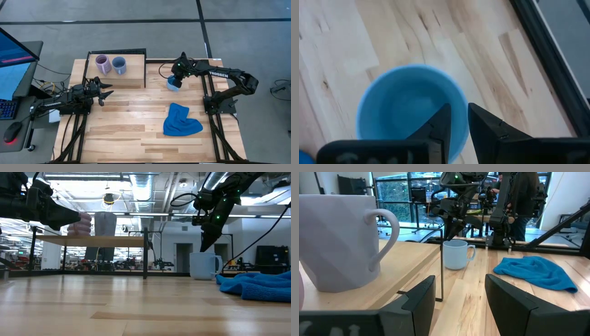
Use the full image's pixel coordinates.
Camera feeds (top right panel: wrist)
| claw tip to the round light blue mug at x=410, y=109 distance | 91 millimetres |
